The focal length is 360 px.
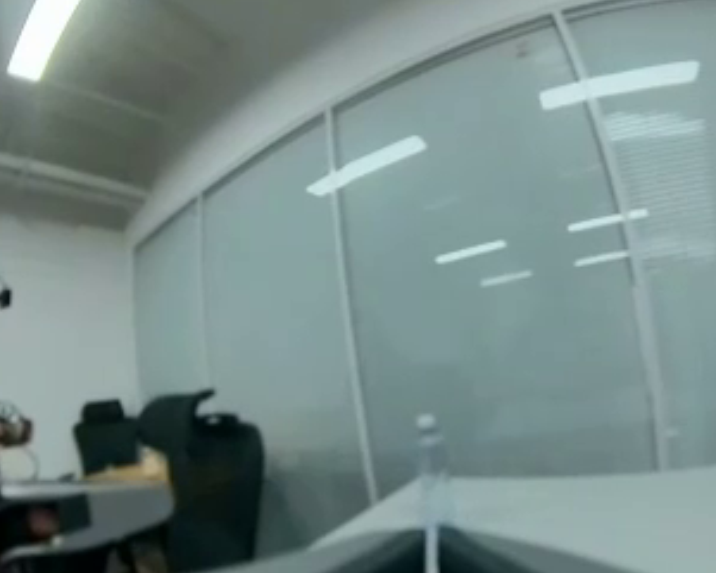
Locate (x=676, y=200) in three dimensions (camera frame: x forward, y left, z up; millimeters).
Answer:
(830, -942, 313)

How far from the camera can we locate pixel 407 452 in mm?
1249

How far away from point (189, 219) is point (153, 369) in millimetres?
1133

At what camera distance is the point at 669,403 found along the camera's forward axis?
29.52 inches

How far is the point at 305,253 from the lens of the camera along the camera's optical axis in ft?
5.571

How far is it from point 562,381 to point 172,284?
2.464 m

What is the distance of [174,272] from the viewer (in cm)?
245.5

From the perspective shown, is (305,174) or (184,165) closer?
(305,174)

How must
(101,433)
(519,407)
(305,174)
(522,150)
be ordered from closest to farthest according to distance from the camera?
1. (519,407)
2. (522,150)
3. (305,174)
4. (101,433)

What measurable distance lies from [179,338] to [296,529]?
4.750 ft

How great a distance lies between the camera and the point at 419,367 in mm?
1272

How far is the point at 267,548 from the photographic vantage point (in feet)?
5.474

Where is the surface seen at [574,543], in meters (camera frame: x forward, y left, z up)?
(0.408, -0.342, -0.411)

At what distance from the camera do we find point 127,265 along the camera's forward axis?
9.964 feet

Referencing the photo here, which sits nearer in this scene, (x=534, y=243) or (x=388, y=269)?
(x=534, y=243)

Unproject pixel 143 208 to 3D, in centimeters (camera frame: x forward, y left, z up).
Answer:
(295.4, 181.6, 70.4)

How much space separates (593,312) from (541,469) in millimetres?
545

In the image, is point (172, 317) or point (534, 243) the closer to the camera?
point (534, 243)

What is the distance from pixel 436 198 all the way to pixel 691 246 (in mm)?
885

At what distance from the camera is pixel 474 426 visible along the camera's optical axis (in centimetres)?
110.9

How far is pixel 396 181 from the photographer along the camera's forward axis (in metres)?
1.456

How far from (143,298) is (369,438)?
230.7 cm

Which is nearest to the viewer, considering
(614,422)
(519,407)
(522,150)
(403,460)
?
(614,422)
